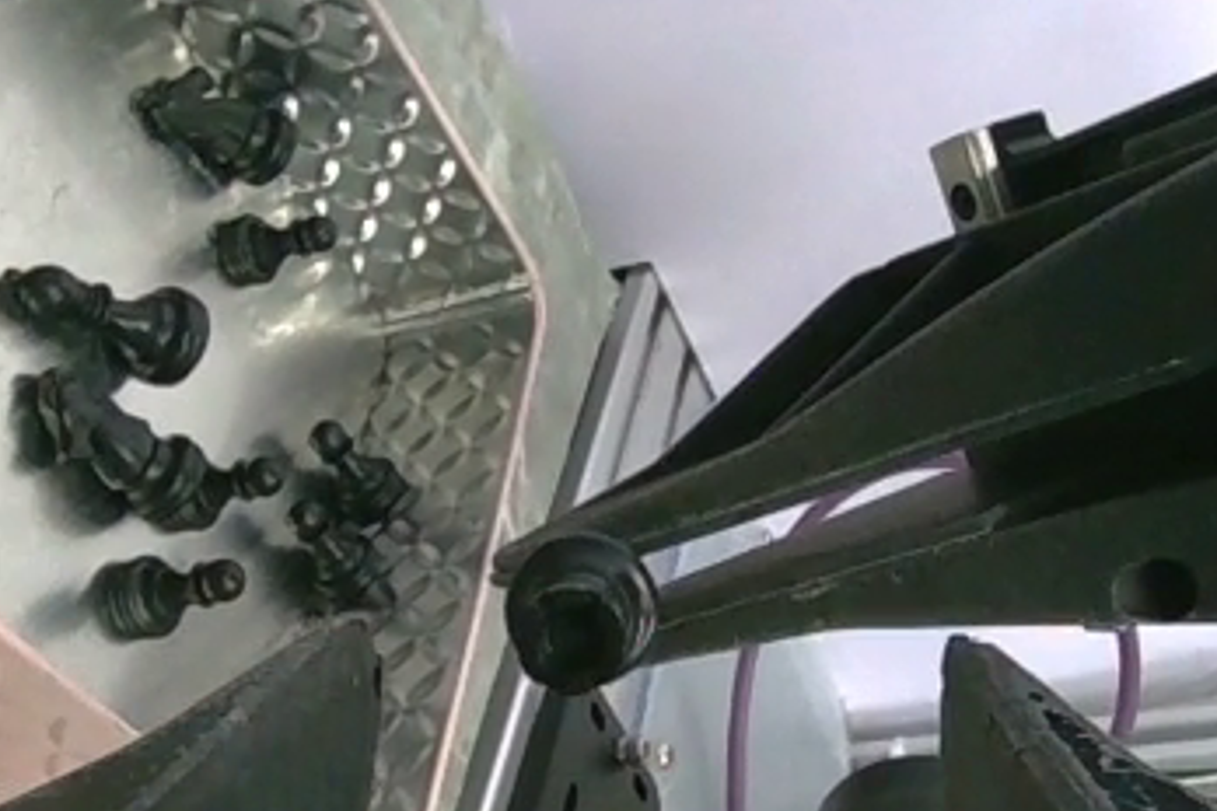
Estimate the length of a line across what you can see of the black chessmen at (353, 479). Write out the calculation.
Physical span ≈ 2.6 cm
Endpoints: (307, 433), (389, 515)
Span in pixels = √((389 − 307)² + (515 − 433)²) = 116 px
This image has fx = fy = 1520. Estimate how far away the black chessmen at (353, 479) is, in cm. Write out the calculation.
Distance from the camera = focal length × physical span ÷ span in pixels = 1520 × 2.6 ÷ 116 = 34.1 cm
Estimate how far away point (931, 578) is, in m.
0.182
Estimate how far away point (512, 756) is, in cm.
42.0
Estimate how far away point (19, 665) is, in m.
0.200
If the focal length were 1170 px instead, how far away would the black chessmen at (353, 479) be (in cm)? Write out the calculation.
Distance from the camera = focal length × physical span ÷ span in pixels = 1170 × 2.6 ÷ 116 = 26.2 cm
